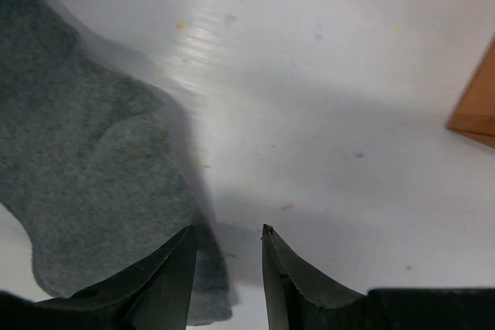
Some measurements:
The left-right offset of the grey sock with respect to the end effector is 70 mm to the left.
The grey sock has a depth from the camera of 144 mm.
